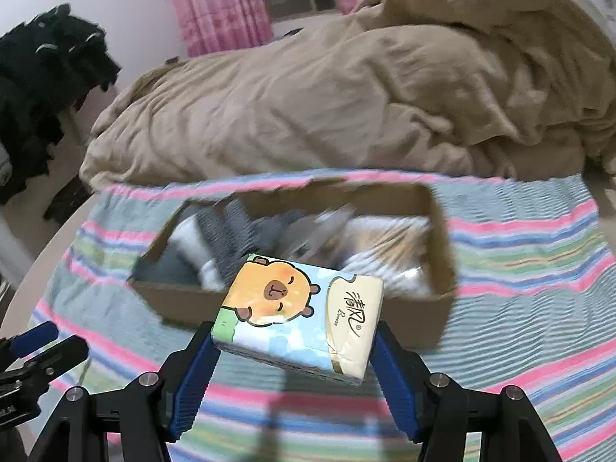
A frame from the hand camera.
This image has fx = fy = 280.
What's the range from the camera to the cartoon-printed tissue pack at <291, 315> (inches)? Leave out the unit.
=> 4.1
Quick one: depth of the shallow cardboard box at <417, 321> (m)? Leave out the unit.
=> 0.151
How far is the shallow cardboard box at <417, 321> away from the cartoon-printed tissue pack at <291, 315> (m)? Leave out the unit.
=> 0.091
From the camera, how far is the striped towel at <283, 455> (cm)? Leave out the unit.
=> 15.0
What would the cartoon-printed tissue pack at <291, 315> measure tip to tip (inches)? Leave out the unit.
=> 2.5
